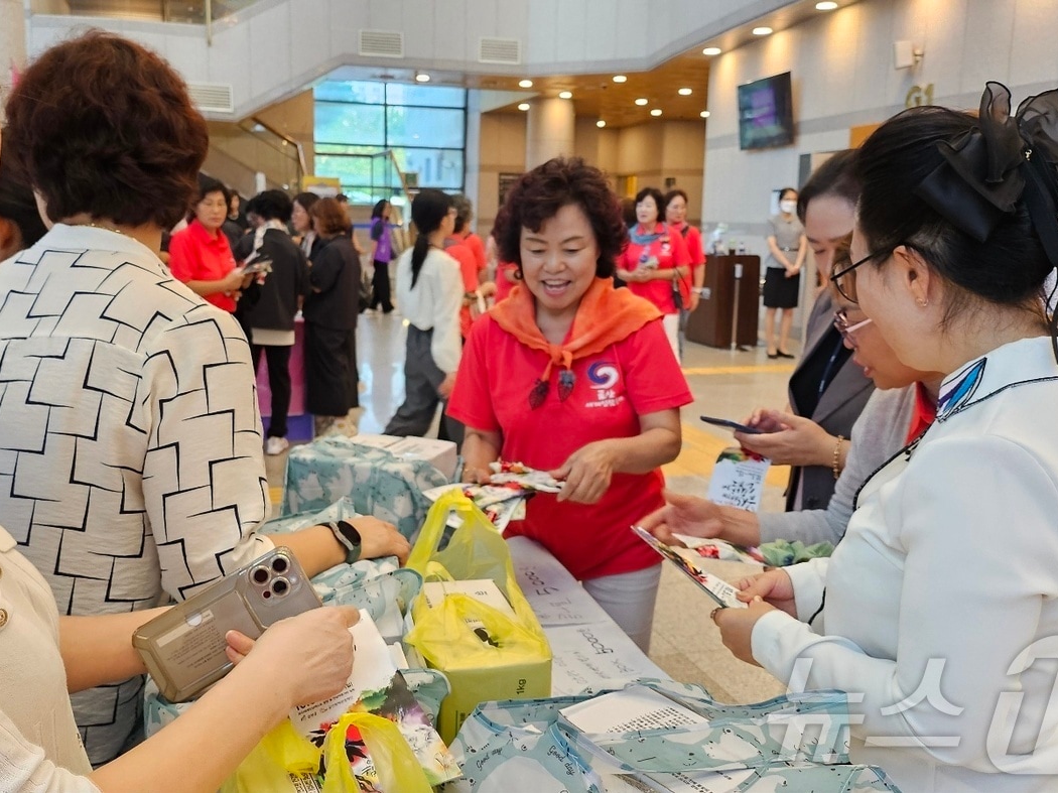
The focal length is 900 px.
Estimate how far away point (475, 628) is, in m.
1.42
